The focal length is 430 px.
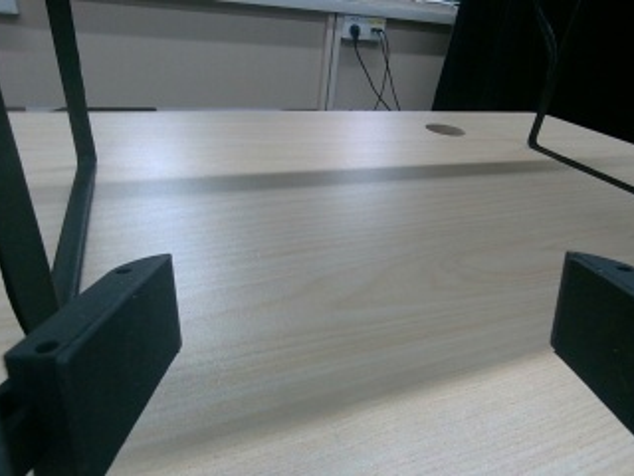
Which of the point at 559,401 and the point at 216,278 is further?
the point at 216,278

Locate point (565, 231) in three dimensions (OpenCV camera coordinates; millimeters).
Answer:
(224, -6, 379)

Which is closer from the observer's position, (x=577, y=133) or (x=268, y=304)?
(x=268, y=304)

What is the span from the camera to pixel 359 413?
190 mm

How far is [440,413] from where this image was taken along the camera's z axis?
194 mm

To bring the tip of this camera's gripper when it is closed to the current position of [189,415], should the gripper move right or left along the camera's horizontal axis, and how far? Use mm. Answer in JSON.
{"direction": "left", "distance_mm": 68}

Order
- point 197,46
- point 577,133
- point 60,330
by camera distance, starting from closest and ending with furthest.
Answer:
point 60,330
point 577,133
point 197,46

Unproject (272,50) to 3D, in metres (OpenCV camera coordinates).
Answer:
(-0.172, -0.724, 1.661)

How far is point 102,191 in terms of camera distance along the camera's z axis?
34.9 cm

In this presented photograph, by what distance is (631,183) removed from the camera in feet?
1.713

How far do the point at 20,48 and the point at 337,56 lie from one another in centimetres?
111.1

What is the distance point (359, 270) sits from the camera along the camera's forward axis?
0.949 feet

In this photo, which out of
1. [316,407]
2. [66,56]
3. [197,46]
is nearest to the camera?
[316,407]

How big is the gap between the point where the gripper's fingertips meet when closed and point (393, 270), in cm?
18.6

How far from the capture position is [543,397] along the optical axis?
207mm

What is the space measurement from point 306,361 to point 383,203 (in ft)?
0.684

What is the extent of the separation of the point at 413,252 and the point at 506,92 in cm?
140.3

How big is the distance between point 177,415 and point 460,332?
0.156 meters

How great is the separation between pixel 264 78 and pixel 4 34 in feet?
2.790

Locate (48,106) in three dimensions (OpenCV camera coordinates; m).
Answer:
(-0.946, -0.465, 1.529)

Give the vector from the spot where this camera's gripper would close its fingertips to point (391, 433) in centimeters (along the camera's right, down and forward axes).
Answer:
(1.8, 7.7, 7.1)

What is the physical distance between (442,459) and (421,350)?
6.2 centimetres

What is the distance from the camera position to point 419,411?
194mm

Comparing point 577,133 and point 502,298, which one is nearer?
point 502,298

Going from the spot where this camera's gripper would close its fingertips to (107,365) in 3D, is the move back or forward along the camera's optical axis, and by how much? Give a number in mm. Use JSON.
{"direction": "back", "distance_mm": 45}

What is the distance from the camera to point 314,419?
7.30 inches

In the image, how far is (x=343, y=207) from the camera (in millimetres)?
371
